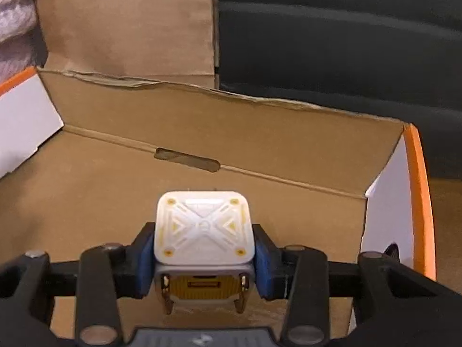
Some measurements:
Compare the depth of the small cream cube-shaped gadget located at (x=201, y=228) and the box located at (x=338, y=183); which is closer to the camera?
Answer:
the small cream cube-shaped gadget
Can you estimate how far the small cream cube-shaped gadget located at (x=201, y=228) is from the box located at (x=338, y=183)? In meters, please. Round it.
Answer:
0.16 meters
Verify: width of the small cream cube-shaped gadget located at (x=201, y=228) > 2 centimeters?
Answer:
yep
